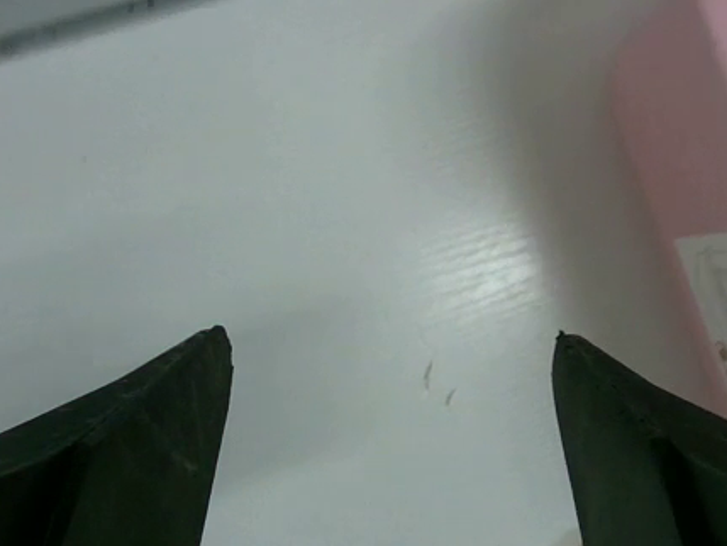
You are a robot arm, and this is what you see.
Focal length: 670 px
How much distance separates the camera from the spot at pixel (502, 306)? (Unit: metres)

Roughly 0.342m.

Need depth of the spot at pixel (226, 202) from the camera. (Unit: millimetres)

It's about 339mm away.

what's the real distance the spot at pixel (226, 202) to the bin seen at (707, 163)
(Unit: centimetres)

The distance is about 22.2cm.

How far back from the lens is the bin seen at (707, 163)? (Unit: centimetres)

Close to 24.4cm.

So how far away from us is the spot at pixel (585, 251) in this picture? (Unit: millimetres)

Maybe 342mm.

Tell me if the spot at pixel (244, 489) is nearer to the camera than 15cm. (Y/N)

N

